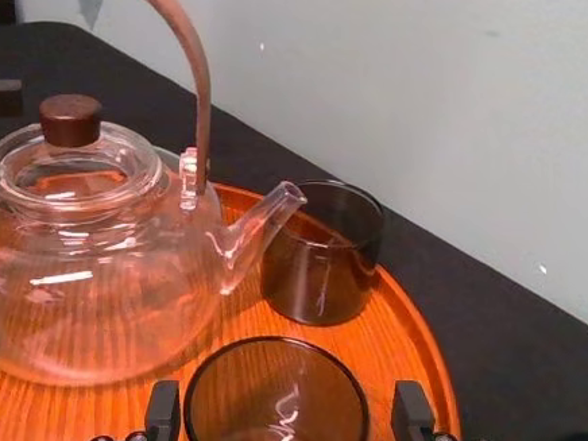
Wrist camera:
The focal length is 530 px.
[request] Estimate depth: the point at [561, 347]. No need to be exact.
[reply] 32 centimeters
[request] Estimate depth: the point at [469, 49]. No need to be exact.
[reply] 35 centimeters
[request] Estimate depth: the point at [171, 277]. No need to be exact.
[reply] 24 centimeters
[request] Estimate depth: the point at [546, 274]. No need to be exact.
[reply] 36 centimeters
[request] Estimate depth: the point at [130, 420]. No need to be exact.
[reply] 24 centimeters
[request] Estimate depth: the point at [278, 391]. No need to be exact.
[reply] 22 centimeters
